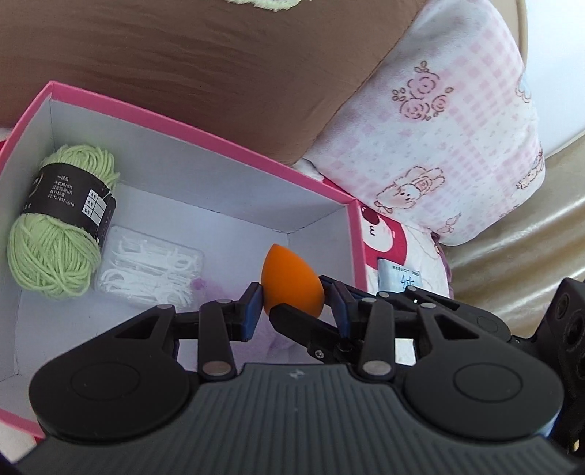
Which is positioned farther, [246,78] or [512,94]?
[512,94]

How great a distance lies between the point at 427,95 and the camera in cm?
28.4

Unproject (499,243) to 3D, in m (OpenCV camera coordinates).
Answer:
(0.677, 0.060, 0.713)

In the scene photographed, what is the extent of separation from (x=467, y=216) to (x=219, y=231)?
1.835 ft

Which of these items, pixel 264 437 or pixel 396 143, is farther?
pixel 396 143

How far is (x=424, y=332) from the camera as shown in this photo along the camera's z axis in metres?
0.08

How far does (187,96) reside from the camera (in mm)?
200

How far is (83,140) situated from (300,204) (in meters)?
0.20

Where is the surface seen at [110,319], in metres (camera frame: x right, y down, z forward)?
(-0.152, 0.078, 0.178)

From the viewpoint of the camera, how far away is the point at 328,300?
0.15 meters

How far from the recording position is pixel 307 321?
12.9cm

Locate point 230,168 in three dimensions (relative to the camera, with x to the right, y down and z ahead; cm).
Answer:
(-5.0, -4.5, 20.9)

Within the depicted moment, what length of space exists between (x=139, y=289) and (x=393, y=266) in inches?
14.87

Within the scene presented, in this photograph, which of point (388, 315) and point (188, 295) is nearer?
point (388, 315)

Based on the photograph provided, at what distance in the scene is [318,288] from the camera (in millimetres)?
154

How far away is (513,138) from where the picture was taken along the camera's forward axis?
35.1 centimetres

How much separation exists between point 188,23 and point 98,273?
19.9 cm

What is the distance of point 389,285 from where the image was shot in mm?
405

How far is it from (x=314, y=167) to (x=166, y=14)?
30.7 cm

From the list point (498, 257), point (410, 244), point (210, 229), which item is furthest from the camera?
point (498, 257)

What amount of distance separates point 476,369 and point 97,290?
230 mm

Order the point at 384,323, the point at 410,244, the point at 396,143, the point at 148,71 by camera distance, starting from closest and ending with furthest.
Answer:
the point at 384,323 → the point at 148,71 → the point at 396,143 → the point at 410,244

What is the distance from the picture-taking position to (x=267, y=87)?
8.64 inches
